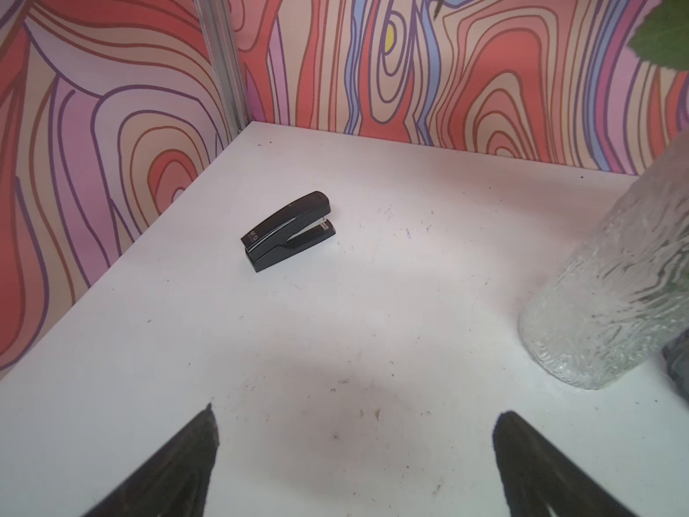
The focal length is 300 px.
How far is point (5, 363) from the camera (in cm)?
26.1
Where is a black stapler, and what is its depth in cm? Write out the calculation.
Pixel: (283, 235)
Edges: (246, 252), (330, 210)
Size in the image = sqrt((330 - 246)**2 + (252 - 210)**2) = 94 px
Actual size ~ 9.7 cm
Depth = focal length * actual size / size in the image = 300 * 9.7 / 94 = 31.0 cm
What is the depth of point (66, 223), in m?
0.312
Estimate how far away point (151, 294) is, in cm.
29.4
